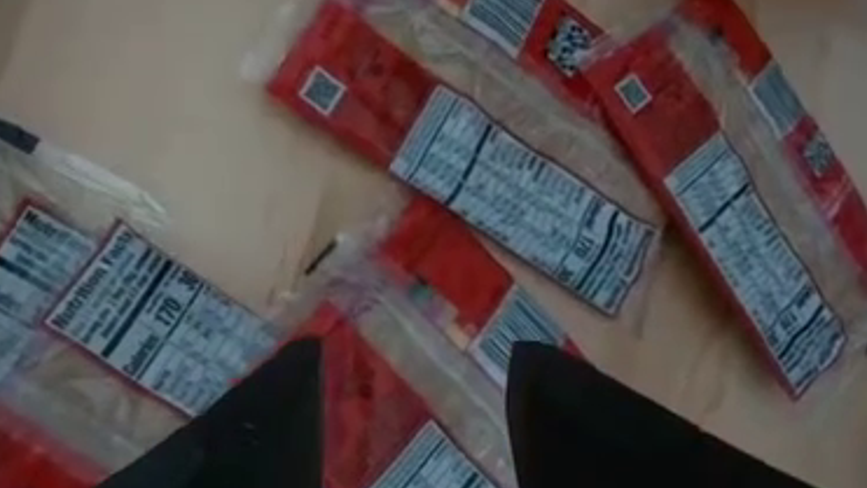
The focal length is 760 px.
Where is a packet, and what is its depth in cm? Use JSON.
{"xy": [704, 110], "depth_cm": 30.7}
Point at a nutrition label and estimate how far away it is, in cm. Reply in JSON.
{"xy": [517, 194], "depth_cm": 28.1}
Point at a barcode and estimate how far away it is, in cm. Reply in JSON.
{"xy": [505, 1], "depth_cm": 29.2}
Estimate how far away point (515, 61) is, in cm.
28.8
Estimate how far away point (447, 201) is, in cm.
27.1
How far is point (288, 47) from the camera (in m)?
0.264
